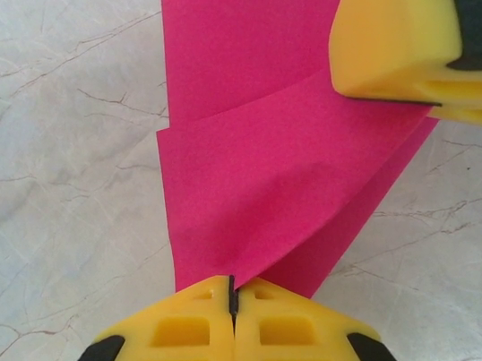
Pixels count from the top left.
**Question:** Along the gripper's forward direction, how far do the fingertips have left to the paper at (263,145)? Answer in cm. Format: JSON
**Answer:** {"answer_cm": 3.1}

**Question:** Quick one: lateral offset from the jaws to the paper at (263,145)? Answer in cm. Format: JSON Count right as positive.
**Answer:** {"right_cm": 0.9}

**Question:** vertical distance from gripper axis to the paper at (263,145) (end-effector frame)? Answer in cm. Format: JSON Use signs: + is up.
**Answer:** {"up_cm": 3.0}

